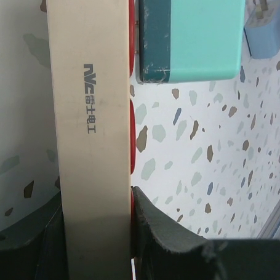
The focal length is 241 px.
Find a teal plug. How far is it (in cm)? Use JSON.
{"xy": [190, 37], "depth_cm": 10.0}
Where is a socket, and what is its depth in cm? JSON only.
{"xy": [92, 122], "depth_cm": 8.9}
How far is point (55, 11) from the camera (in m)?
0.08
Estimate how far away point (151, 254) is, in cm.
6.6
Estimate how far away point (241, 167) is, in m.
0.33
